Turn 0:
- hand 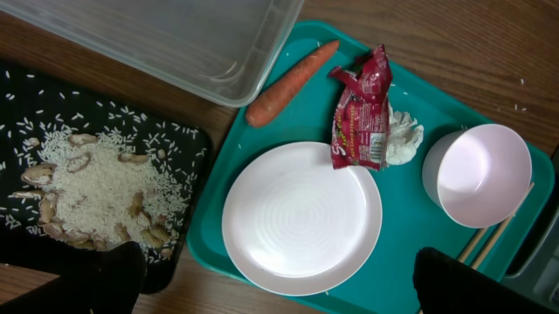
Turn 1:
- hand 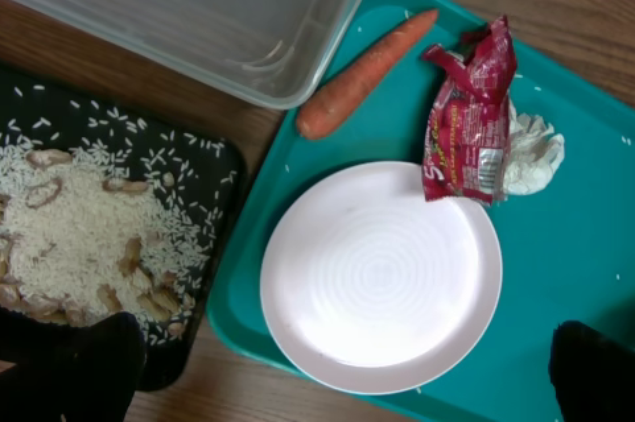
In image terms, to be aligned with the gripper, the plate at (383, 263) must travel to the left.
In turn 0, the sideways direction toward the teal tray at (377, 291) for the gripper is right.
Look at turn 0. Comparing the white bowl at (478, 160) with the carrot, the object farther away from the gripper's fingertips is the white bowl.
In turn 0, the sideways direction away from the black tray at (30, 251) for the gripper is right.
